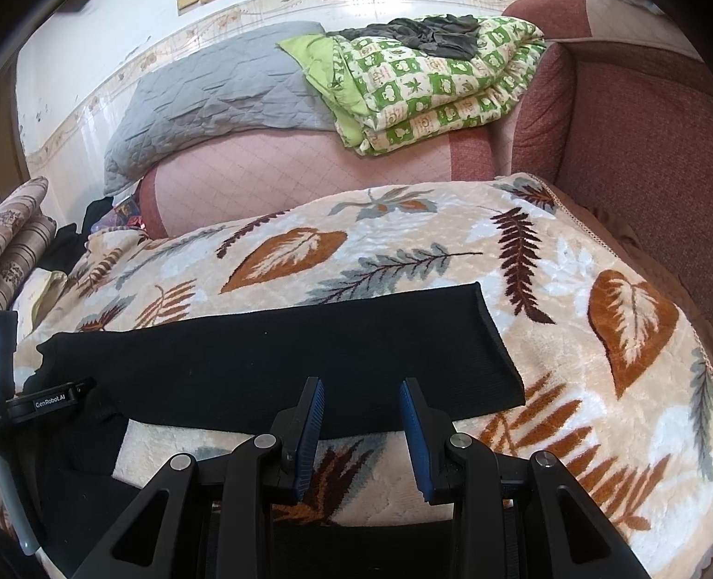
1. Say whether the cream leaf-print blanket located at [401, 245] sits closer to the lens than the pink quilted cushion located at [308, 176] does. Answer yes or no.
Yes
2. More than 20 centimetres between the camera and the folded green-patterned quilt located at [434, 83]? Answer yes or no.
Yes
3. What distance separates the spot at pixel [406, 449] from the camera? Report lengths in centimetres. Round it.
About 14 centimetres.
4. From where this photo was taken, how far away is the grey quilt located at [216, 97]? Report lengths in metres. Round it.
0.42 metres.
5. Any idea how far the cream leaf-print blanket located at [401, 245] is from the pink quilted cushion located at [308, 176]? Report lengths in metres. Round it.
The distance is about 0.29 metres.
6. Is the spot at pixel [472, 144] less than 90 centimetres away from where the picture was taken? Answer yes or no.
Yes
